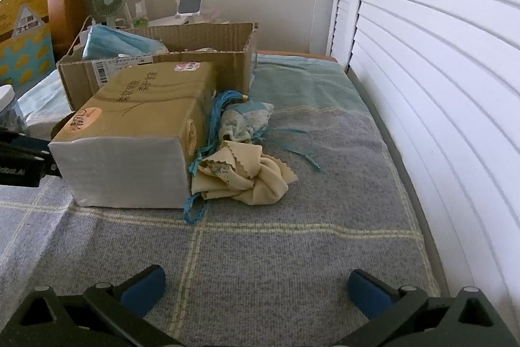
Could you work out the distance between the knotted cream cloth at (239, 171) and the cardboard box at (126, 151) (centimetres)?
7.1

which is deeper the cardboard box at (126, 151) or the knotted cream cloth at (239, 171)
knotted cream cloth

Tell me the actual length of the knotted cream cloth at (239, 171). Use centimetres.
6.5

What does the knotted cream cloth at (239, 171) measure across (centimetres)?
3.8

